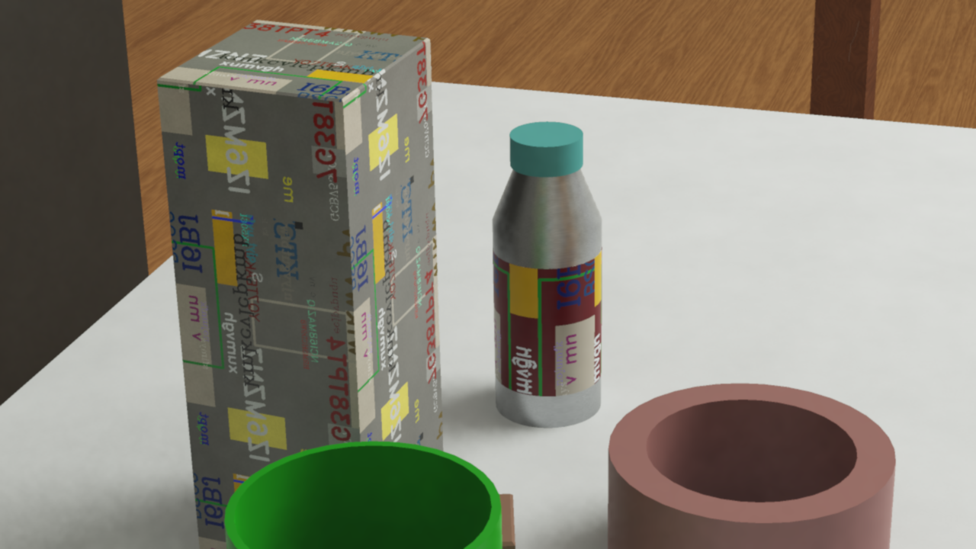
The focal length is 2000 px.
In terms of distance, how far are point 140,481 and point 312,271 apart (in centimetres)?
17.2

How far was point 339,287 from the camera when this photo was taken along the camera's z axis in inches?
26.75

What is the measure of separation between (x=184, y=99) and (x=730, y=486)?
10.33 inches

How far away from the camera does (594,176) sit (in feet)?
3.621

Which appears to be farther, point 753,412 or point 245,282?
point 753,412

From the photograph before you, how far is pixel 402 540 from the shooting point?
67.3 cm

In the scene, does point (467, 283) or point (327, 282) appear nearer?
point (327, 282)

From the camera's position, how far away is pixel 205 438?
728 mm

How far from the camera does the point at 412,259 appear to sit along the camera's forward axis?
0.723 m

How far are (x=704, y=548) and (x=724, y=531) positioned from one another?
10 mm

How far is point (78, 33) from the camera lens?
126.6 cm

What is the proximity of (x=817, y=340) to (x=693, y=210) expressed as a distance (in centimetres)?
16.4

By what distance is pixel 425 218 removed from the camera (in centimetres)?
72.9

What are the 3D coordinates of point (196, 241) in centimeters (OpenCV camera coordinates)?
(-10.1, -1.2, 69.5)

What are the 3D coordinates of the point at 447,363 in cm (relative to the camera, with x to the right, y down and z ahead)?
(-1.8, 4.0, 89.8)

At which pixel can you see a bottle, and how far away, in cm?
(547, 282), 81.3 cm

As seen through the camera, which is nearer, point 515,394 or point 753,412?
point 753,412

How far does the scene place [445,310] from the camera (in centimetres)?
94.9
